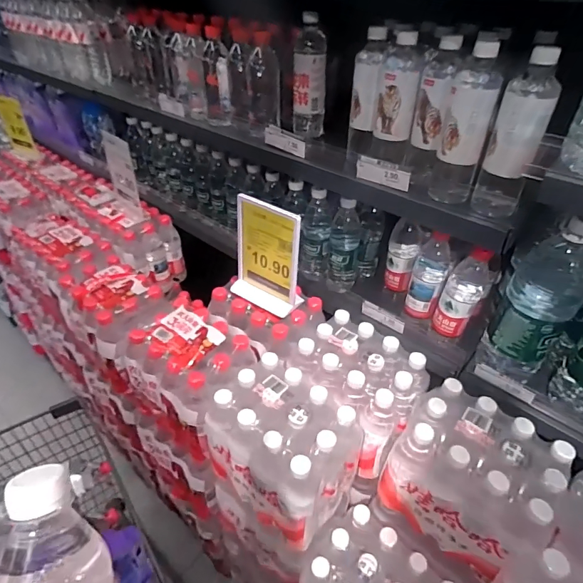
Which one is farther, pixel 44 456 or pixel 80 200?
pixel 80 200

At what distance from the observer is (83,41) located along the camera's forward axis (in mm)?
1183

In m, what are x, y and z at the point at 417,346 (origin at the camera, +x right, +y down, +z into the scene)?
(0.254, 0.112, 0.820)

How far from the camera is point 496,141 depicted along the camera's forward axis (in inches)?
21.45

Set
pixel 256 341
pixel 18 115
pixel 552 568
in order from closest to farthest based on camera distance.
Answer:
pixel 552 568
pixel 256 341
pixel 18 115

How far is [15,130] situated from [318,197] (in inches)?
55.40

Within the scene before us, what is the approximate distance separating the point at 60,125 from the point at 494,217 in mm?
1661

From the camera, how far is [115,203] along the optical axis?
1.289 metres

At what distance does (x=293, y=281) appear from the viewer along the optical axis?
83.7cm

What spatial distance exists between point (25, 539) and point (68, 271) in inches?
36.45

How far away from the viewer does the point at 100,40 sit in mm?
1198

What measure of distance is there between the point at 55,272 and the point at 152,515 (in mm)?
965

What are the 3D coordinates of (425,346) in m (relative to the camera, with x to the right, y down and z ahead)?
(0.267, 0.110, 0.810)

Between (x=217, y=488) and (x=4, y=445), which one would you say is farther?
(x=4, y=445)

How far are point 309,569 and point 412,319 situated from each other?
19.67 inches

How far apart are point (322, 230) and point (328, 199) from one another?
0.238 feet

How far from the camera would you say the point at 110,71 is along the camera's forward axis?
125.6 cm

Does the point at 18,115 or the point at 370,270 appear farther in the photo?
the point at 18,115

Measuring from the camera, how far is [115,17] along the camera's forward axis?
3.911 feet

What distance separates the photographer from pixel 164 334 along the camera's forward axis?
85.5 cm

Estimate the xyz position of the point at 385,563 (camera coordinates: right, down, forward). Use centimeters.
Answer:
(17.8, 51.3, 76.6)

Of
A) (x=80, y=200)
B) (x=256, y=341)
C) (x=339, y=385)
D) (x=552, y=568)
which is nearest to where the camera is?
(x=552, y=568)

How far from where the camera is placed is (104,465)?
1204 mm
